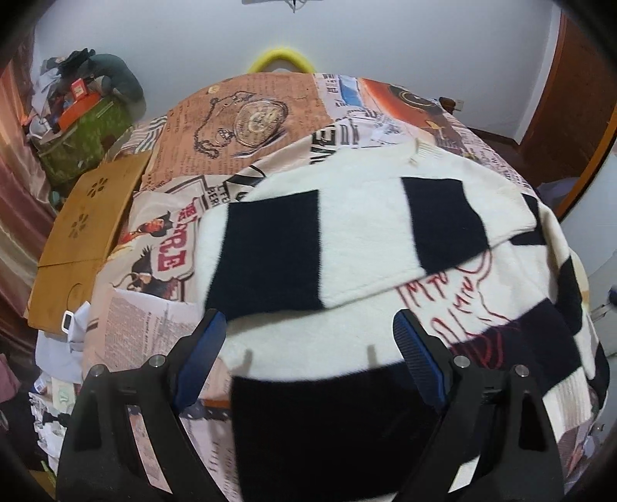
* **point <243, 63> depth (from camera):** 0.990 meters
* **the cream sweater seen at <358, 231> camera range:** 0.232 meters
